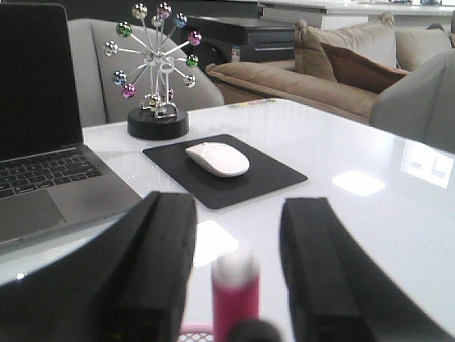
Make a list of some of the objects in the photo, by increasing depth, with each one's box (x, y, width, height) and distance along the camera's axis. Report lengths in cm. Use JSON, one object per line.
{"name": "white computer mouse", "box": [186, 142, 63, 35], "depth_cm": 54.9}
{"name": "black mouse pad", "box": [143, 134, 164, 75], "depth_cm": 56.1}
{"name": "colorful ball kinetic sculpture", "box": [104, 2, 98, 138], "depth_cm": 67.9}
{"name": "gray chair", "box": [69, 19, 155, 107], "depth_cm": 88.5}

